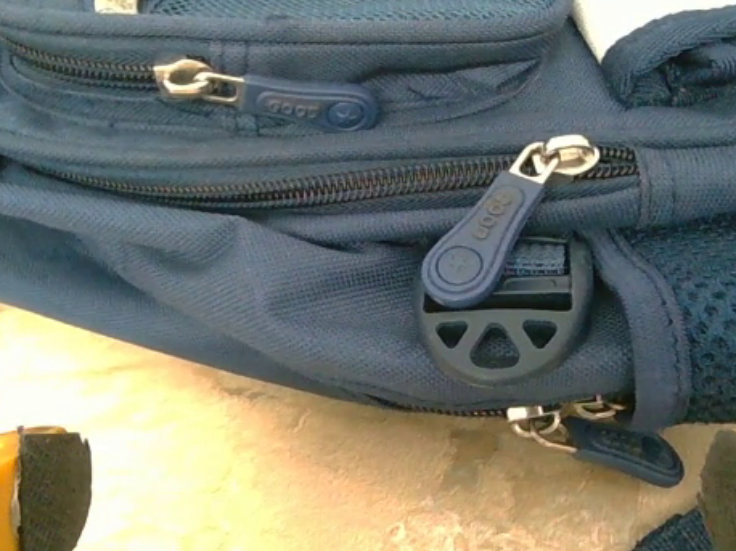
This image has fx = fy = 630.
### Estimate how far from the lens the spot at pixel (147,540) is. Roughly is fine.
I'd estimate 0.15 metres.

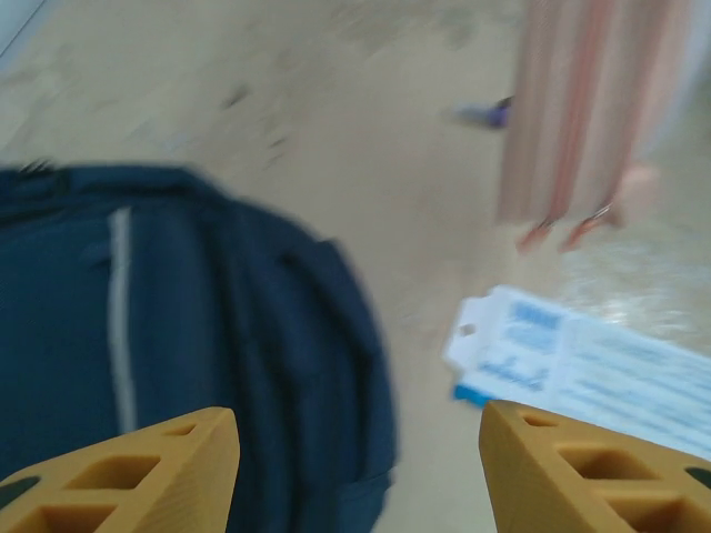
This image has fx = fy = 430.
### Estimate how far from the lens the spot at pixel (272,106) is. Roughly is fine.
I'd estimate 0.40 metres.

